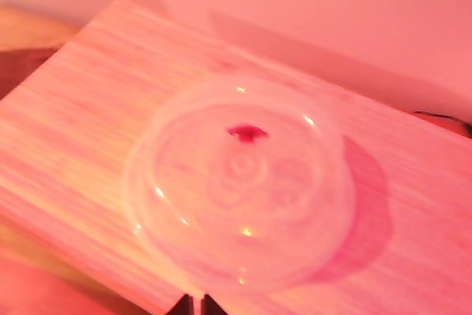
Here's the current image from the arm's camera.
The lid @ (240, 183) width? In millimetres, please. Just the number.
187

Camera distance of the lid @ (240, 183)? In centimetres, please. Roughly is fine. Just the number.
36

